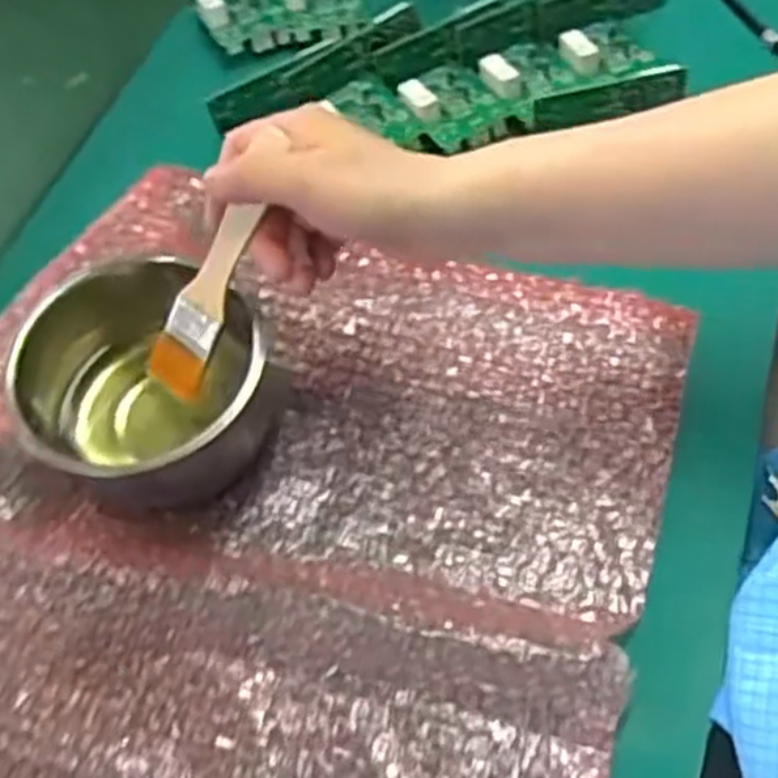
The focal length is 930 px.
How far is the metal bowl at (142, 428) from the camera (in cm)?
46.8
